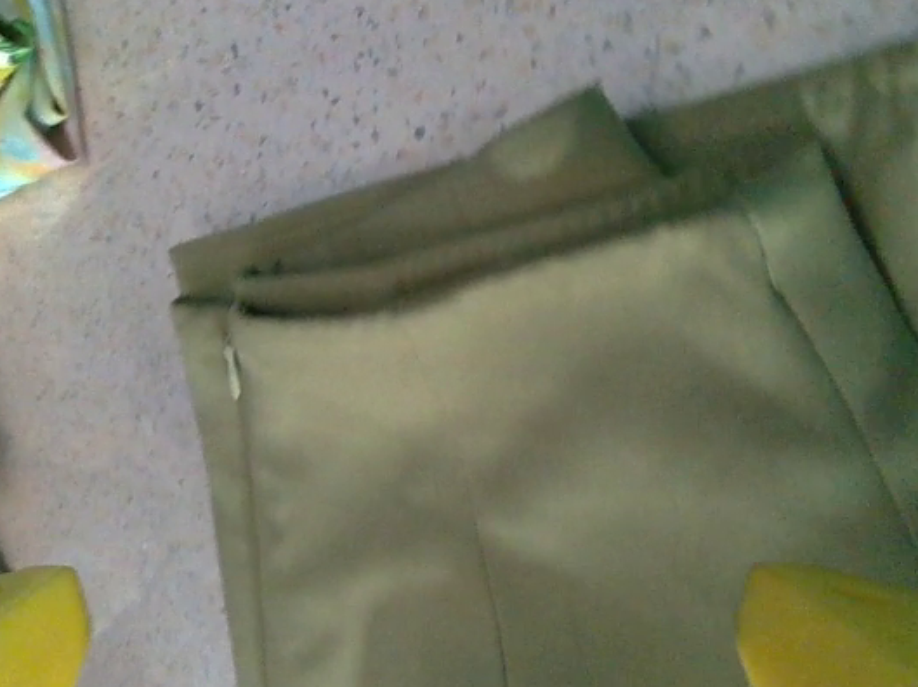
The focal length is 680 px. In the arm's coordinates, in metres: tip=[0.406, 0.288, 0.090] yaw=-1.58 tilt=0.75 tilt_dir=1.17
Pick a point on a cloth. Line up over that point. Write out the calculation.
Cloth: pixel (530, 387)
Going straight down, the gripper lands at: (607, 468)
Gap right in the image ≈ -0.015 m
Gap up in the image ≈ 0.015 m
Image right, in the arm's axes = (cos(yaw), sin(yaw)) = (cos(-1.58), sin(-1.58)) = (-0.009, -1.000)
Image up, in the arm's axes = (-sin(yaw), cos(yaw)) = (1.000, -0.009)
Move = gap right × image right + gap up × image up = -0.015 × (-0.009, -1.000) + 0.015 × (1.000, -0.009) = (0.015, 0.015) m
New position = tip + move = (0.406, 0.288) + (0.015, 0.015) = (0.421, 0.303) m
Length of the move = √(0.015² + 0.015²) = 0.021 m
Already lined up (within 0.02 m)? 0.021 ≥ 0.02, so no
